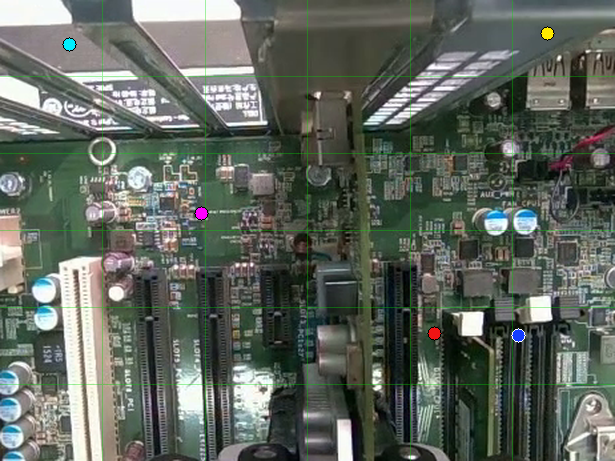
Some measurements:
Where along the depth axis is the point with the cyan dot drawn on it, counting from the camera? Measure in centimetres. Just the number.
7.5
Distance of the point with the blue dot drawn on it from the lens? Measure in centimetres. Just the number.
17.2
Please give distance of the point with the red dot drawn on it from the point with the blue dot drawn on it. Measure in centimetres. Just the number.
2.7
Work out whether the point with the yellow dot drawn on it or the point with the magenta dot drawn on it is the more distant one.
point with the magenta dot drawn on it
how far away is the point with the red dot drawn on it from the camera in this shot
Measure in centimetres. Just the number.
17.7
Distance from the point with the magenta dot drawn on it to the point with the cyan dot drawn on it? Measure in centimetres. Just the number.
9.8
